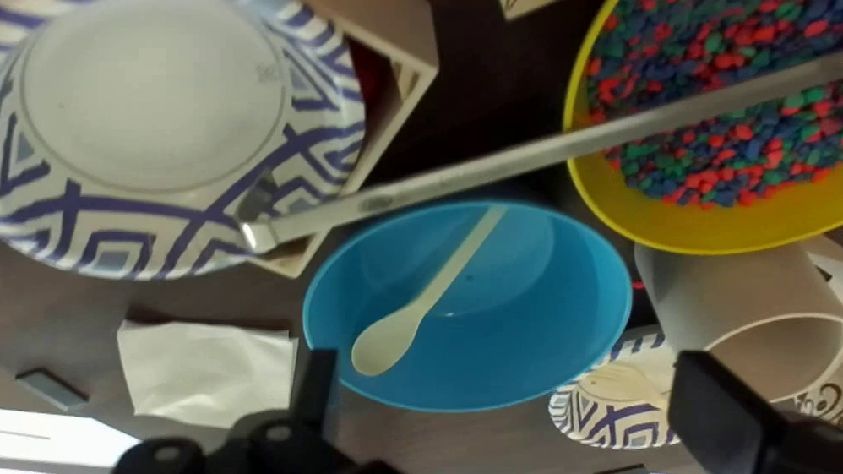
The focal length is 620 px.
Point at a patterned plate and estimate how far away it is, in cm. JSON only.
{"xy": [124, 102], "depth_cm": 25.0}
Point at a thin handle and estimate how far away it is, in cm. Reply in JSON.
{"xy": [548, 151], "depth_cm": 24.6}
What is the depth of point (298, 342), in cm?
45.1
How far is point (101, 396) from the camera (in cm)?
50.0
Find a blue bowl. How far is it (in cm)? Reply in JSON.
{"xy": [526, 320], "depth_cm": 39.7}
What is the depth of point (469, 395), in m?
0.399
